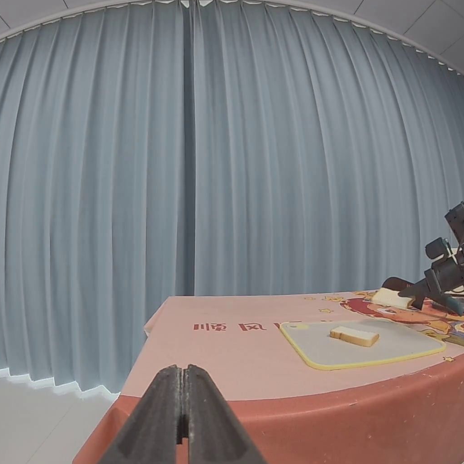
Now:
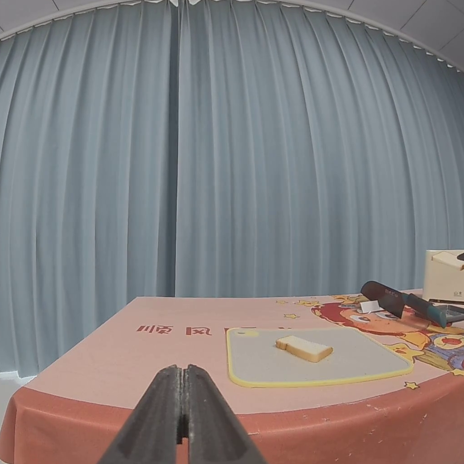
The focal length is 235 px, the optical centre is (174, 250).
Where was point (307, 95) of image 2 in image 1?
[317, 98]
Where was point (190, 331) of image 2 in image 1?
[244, 327]
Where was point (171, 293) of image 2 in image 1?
[193, 292]
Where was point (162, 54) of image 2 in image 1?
[175, 54]
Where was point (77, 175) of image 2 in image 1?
[92, 174]
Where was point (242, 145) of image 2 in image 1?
[256, 147]
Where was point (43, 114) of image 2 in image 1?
[55, 113]
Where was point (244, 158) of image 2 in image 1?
[259, 160]
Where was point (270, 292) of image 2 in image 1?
[285, 290]
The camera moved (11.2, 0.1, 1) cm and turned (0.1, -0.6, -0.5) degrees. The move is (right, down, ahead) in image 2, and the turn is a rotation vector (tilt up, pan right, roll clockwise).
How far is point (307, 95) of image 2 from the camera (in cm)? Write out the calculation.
Same point in image 1: (317, 98)
Lens distortion: too large to triangulate
Estimated depth ≈ 118.7 cm
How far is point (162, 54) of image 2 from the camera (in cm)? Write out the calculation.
Same point in image 1: (175, 54)
Lens distortion: too large to triangulate
Estimated depth ≈ 126.6 cm
